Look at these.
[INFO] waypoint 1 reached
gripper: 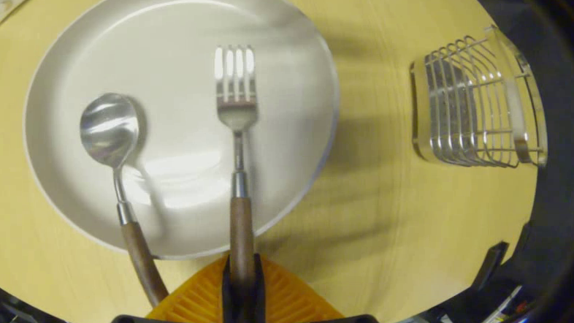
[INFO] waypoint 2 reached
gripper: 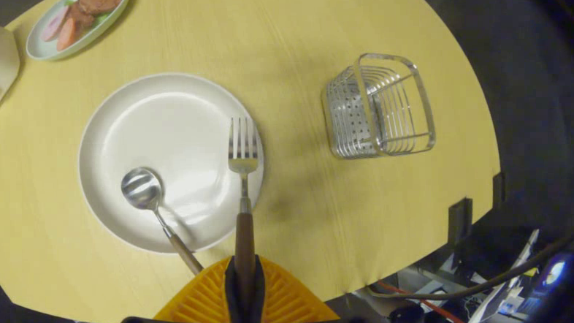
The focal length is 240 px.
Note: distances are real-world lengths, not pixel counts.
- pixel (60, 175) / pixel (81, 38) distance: 10.0 inches.
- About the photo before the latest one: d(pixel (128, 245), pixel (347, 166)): 6.2 inches.
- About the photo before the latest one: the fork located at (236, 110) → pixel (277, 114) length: 1.1 inches.
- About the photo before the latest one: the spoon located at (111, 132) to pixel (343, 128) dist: 6.7 inches.
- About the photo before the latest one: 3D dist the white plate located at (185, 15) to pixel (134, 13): 1.9 inches.
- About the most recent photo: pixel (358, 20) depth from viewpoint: 13.6 inches.
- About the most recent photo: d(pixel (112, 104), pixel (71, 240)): 8.9 inches.
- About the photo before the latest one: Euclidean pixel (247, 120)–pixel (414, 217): 6.6 inches.
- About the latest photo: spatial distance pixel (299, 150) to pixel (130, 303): 13.2 inches.
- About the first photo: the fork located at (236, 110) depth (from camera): 6.0 inches.
